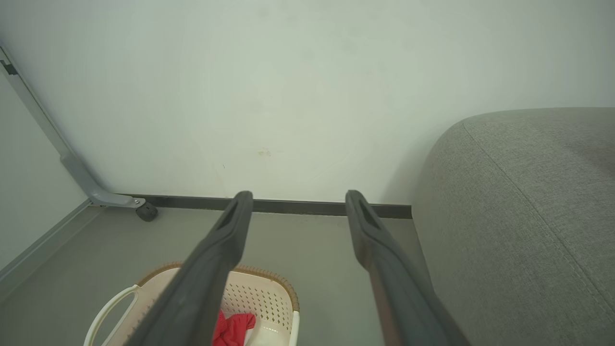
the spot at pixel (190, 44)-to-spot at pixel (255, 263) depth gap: 113 millimetres.
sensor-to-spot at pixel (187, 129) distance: 583 millimetres.
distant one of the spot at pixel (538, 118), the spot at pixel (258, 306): The spot at pixel (258, 306).
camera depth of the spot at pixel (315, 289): 507 millimetres.
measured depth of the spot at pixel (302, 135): 538 millimetres.
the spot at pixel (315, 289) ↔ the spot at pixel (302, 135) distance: 343 millimetres.
